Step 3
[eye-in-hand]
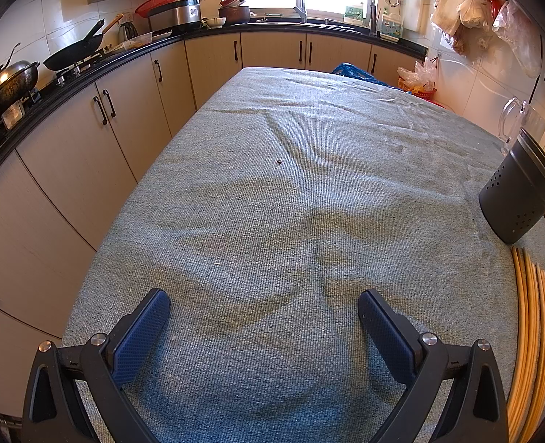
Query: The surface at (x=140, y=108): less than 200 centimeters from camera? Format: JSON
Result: {"value": true}
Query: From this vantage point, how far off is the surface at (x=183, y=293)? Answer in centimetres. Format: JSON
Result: {"value_cm": 10.8}
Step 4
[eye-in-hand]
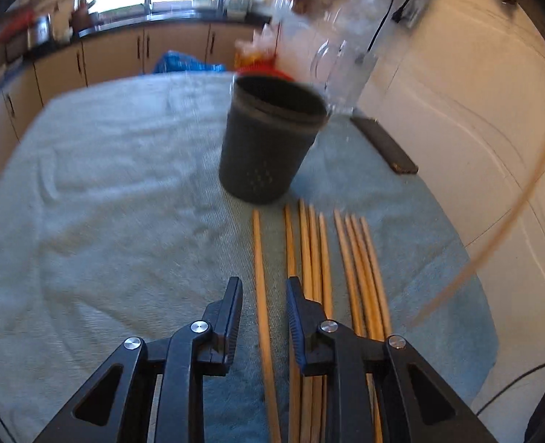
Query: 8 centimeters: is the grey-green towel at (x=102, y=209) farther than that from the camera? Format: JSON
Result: {"value": true}
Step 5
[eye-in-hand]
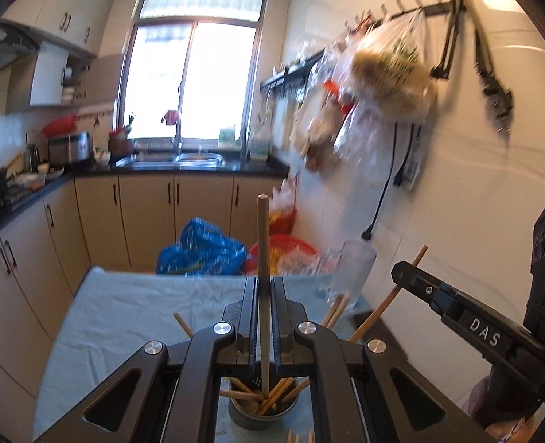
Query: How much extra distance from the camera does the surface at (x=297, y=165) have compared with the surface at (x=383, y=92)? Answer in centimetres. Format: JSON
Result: {"value_cm": 86.2}
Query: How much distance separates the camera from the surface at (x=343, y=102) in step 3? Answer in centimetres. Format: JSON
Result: {"value_cm": 27.1}
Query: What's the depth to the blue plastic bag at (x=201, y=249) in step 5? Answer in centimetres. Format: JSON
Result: {"value_cm": 82.4}
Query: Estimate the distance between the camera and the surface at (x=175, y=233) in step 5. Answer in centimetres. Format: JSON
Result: {"value_cm": 136.2}
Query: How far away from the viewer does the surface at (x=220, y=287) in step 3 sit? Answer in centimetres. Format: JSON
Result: {"value_cm": 11.2}
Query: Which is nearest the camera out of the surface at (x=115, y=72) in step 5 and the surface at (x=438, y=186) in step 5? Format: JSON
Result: {"value": "surface at (x=438, y=186) in step 5"}
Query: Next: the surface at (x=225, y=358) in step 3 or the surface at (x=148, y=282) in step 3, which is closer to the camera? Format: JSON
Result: {"value": "surface at (x=225, y=358) in step 3"}
